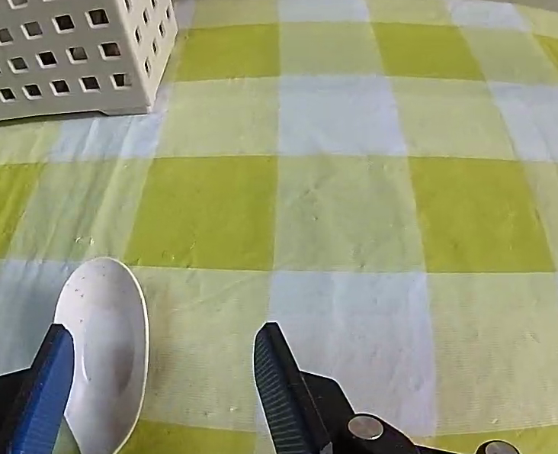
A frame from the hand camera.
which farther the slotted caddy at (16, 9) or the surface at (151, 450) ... The slotted caddy at (16, 9)
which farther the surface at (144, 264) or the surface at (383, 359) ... The surface at (144, 264)
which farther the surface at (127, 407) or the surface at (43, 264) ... The surface at (43, 264)
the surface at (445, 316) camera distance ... 0.156m
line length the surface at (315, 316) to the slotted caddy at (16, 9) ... 0.178m
